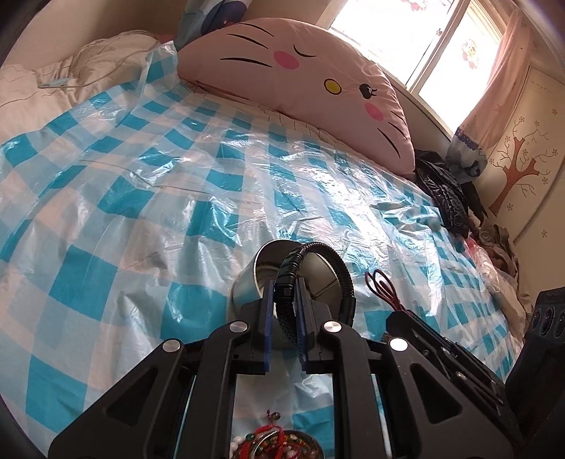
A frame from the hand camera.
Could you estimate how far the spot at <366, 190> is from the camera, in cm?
around 59.5 centimetres
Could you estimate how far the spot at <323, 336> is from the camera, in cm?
around 7.4 centimetres
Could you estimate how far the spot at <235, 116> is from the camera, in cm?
around 57.5 centimetres
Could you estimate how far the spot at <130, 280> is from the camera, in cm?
around 15.2 centimetres
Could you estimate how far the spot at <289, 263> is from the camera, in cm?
around 13.3 centimetres
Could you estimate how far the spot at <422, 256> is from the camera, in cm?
around 43.1 centimetres
